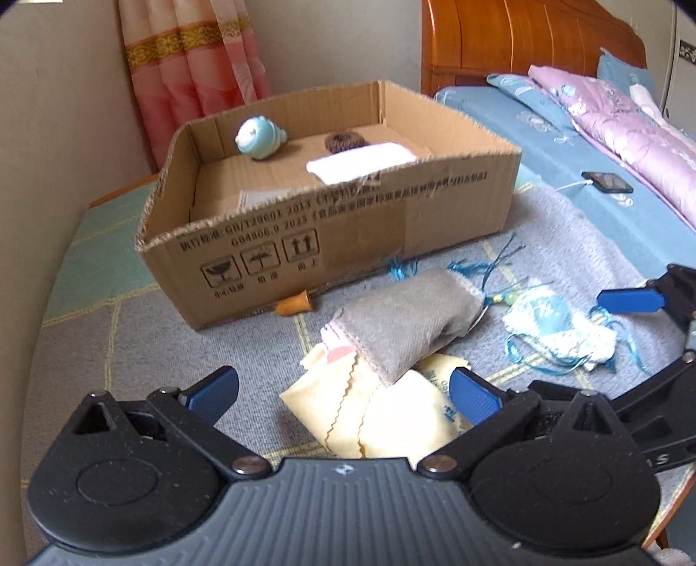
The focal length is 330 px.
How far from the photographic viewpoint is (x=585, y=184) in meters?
0.52

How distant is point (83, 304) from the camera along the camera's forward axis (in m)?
0.23

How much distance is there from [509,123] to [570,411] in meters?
0.92

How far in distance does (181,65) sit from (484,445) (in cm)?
82.7

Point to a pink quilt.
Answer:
(626,126)

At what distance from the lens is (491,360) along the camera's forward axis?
0.580 ft

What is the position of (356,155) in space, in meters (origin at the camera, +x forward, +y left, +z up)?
(0.276, -0.012, 0.124)

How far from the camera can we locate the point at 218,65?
57.6 centimetres

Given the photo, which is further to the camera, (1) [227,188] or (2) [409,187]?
(1) [227,188]

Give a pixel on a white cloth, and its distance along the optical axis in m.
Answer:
(360, 163), 0.267 m

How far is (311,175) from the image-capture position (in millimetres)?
294

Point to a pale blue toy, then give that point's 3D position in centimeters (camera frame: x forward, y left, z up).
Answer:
[259,138], at (30.1, 8.7, 15.9)

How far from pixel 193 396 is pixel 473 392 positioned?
0.10m

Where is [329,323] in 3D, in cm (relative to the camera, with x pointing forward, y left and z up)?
(19.6, 0.9, -1.9)

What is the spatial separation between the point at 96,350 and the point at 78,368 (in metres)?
0.02

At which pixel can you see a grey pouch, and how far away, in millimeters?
[404, 322], 173 millimeters

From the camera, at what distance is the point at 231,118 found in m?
0.32

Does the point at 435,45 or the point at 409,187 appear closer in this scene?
the point at 409,187

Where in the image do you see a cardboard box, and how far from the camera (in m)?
(391, 204), 0.183 m

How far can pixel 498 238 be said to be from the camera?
0.797ft

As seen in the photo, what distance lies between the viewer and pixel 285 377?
180 mm

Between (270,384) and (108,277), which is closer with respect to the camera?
(270,384)

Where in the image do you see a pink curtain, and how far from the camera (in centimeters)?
[195, 79], 56.9 centimeters
